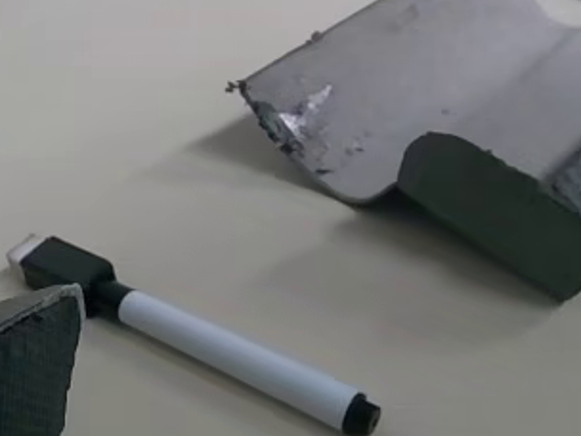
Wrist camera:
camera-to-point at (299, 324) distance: 8 in.
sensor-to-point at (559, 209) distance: 7 in.
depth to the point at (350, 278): 8 in.
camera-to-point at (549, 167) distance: 8 in.
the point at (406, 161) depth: 8 in.
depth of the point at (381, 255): 8 in.
